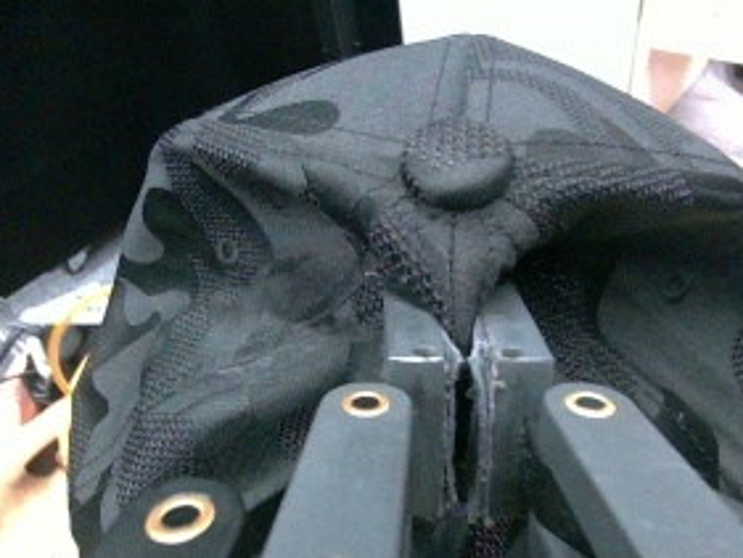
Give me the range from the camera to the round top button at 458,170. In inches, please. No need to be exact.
4
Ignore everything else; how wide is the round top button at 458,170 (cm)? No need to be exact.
2
